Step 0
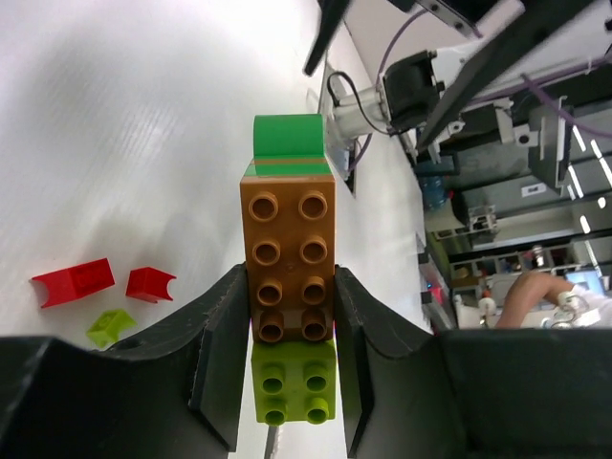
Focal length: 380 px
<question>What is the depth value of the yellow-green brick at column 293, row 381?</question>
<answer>14.1 cm</answer>
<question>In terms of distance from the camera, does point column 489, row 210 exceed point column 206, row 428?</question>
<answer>yep</answer>
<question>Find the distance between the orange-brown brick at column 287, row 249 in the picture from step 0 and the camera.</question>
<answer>13.0 cm</answer>
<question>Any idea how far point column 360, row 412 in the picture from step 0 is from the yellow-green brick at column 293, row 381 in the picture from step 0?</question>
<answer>7.0 cm</answer>
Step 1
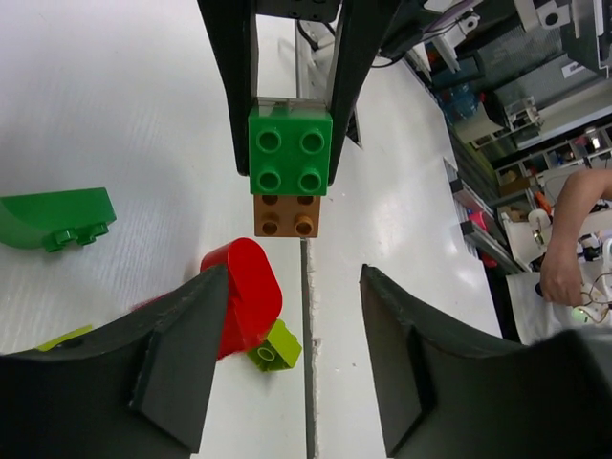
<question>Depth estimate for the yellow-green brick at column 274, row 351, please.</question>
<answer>26.1 cm</answer>
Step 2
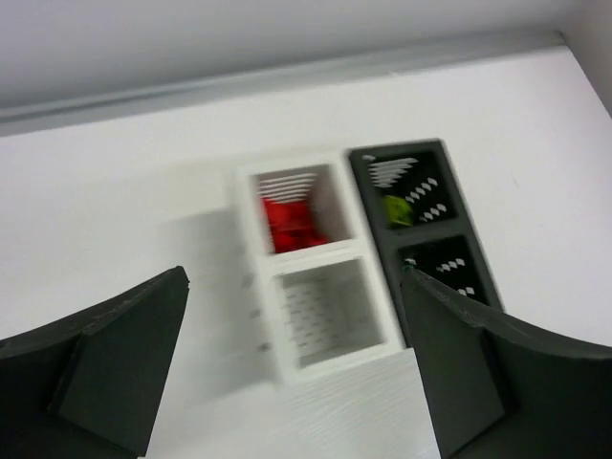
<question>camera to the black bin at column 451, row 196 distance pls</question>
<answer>36.8 cm</answer>
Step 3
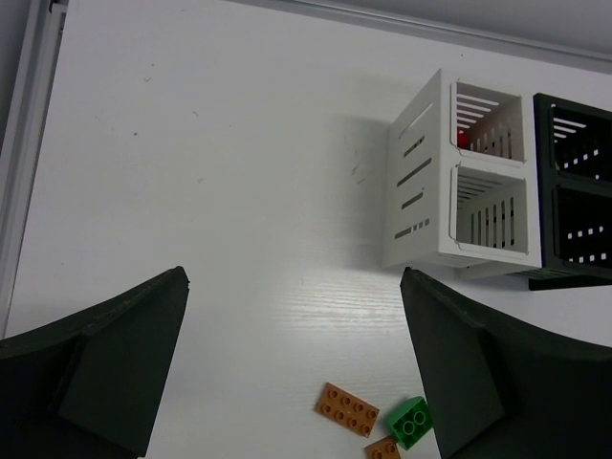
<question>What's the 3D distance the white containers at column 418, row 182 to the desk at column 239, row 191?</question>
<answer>19.7 cm</answer>
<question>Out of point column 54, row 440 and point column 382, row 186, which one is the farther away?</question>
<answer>point column 382, row 186</answer>
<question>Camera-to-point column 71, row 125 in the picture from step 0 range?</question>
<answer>21.1 cm</answer>
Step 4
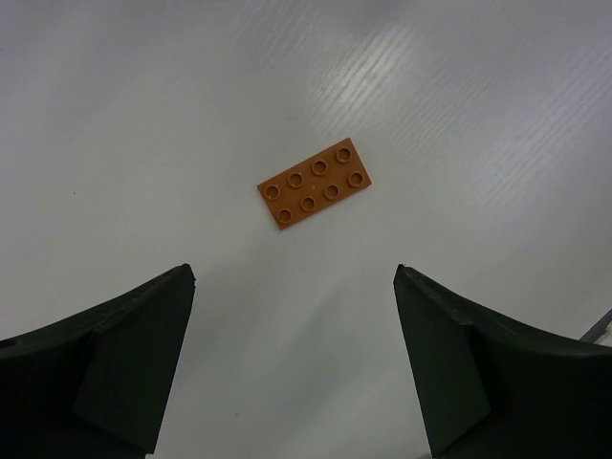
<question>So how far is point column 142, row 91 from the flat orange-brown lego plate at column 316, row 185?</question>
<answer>12.1 cm</answer>
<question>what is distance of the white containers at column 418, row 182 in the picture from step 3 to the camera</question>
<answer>38.3 cm</answer>
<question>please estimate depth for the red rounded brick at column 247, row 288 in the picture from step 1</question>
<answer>25.5 cm</answer>
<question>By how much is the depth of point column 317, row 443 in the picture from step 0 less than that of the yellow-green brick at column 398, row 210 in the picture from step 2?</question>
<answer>5.9 cm</answer>
